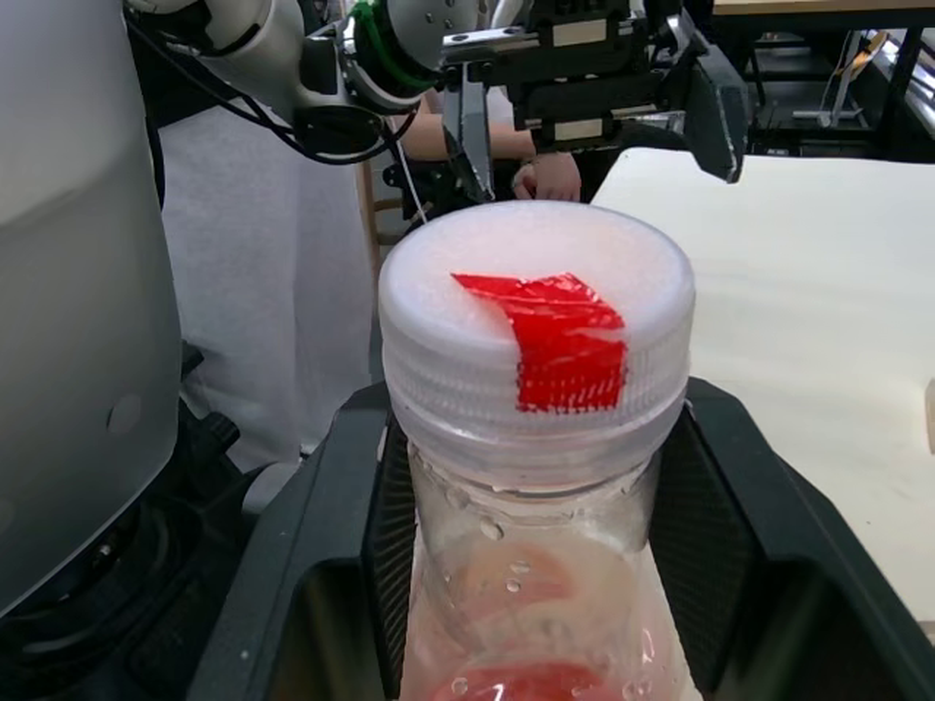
Operator: For the white cap located at column 453, row 354, is its width over 81 millimetres? Yes or no?
Robot: no
